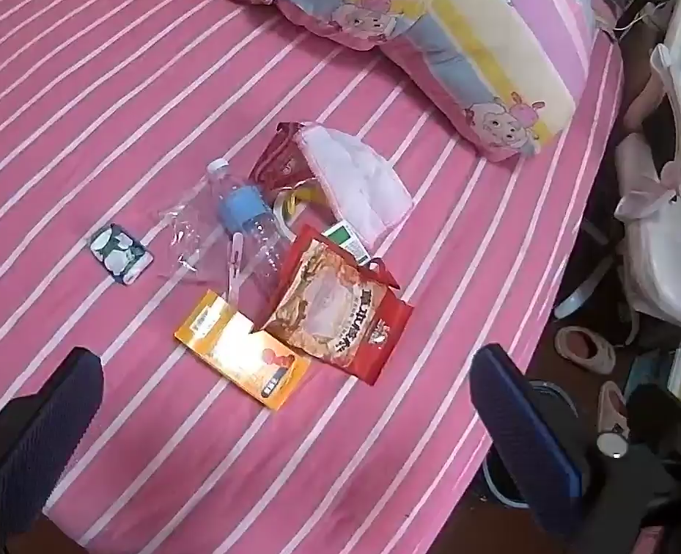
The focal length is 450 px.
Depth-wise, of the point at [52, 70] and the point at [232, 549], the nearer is the point at [232, 549].
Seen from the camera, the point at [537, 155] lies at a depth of 30.6in.
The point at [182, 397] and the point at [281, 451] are 5.4in apart.
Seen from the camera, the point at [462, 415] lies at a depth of 23.5in.
